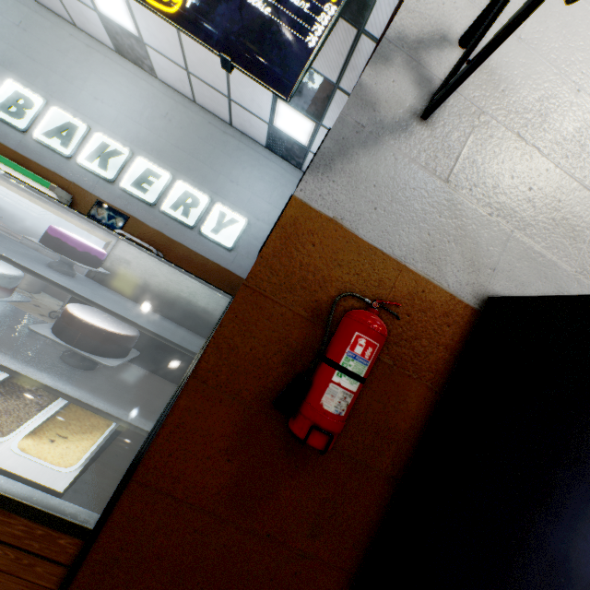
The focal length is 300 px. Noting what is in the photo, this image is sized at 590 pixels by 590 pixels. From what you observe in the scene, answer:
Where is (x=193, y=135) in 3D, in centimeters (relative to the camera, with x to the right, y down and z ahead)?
(-222, -348, 642)

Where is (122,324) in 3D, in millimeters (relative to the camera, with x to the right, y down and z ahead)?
(-1021, 171, 1742)

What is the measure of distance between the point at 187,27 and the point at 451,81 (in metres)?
2.47

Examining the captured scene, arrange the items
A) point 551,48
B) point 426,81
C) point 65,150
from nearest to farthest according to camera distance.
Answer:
point 426,81 < point 551,48 < point 65,150

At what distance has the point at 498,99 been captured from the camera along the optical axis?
4.91ft

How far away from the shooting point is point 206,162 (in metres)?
6.45

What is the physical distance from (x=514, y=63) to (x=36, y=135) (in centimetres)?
789

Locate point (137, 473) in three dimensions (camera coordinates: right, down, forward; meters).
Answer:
(-0.62, 0.70, 1.16)

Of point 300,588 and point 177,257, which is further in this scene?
point 177,257

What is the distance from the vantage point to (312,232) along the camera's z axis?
131cm

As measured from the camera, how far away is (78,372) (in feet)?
5.01

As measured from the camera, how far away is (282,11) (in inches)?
101

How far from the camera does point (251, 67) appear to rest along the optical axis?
2.61 m

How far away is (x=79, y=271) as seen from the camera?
5.96 metres

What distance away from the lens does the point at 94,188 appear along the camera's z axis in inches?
238

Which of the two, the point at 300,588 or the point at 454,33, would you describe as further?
the point at 454,33

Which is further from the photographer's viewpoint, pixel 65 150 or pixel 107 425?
pixel 65 150

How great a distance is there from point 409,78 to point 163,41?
5.76 metres

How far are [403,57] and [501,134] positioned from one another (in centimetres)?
62

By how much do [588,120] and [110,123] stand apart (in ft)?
24.8

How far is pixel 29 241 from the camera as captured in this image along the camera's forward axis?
562cm

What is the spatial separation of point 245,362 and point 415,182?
1.15 metres

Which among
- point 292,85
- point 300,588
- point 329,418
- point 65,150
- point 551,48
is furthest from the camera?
point 65,150
